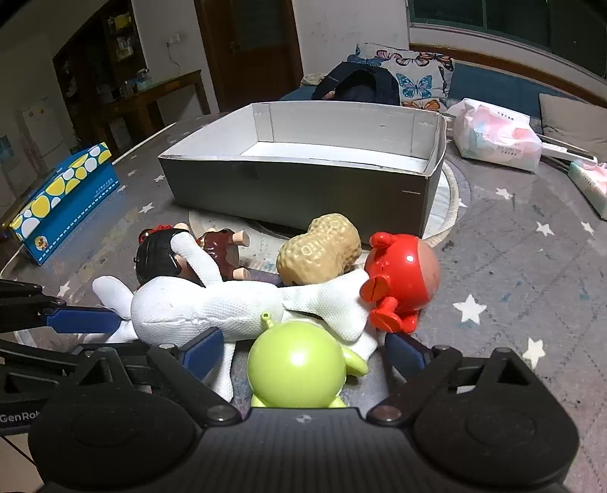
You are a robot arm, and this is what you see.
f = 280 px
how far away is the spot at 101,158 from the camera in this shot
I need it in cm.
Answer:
approx. 37.4 centimetres
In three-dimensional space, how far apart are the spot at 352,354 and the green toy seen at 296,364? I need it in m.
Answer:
approx. 0.033 metres
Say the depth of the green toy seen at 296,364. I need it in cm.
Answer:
approx. 11.2 centimetres
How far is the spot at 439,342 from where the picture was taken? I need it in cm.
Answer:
approx. 15.0 centimetres
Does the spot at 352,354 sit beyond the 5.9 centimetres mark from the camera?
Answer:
yes
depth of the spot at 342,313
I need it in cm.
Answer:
approx. 14.5 centimetres
